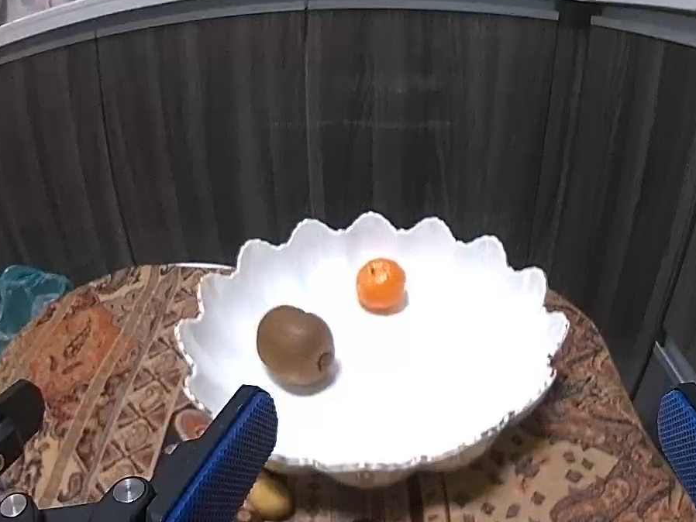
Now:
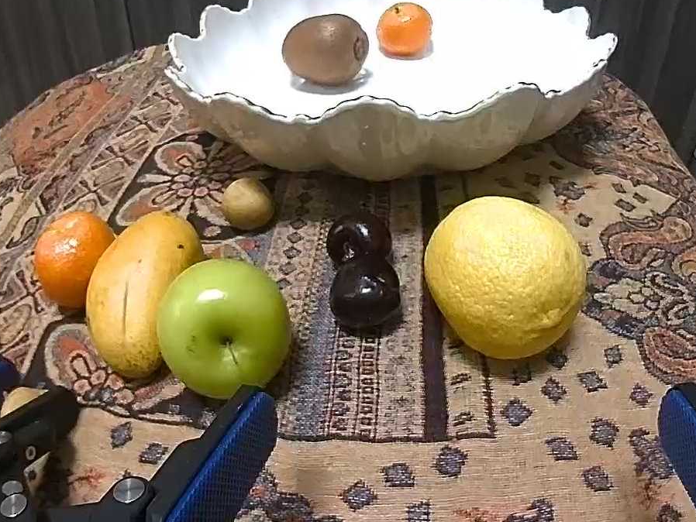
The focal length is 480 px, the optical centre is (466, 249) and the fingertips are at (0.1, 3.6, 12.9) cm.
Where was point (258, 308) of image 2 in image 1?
out of view
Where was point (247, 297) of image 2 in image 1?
out of view
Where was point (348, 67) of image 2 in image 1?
[324, 369]
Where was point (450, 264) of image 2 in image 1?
out of view
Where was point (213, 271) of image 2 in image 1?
out of view
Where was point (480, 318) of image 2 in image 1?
out of view
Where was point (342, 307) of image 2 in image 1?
out of view
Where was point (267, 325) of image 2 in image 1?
out of view
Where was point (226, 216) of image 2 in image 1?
[255, 508]
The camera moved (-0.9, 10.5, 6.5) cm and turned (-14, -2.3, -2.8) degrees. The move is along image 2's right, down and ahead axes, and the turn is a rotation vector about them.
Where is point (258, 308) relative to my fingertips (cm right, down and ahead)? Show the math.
In image 1: out of view, so can't triangulate
Depth by eye ≈ 13.9 cm
Right of the camera ≈ -6.5 cm
Down from the camera ≈ 1.8 cm
Offset = (right, down, depth) − fingertips = (-6.5, 1.8, 13.9) − (0.1, 3.6, 12.9) = (-6.6, -1.8, 1.0) cm
If I closed now, would that point be between the fingertips? no
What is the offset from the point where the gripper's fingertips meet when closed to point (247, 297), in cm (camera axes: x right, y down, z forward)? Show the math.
In image 1: out of view, so can't triangulate
Depth by eye ≈ 13.8 cm
Right of the camera ≈ -6.8 cm
Down from the camera ≈ 1.5 cm
Offset = (right, down, depth) − fingertips = (-6.8, 1.5, 13.8) − (0.1, 3.6, 12.9) = (-6.9, -2.1, 0.9) cm
If I closed now, would that point be between the fingertips? no
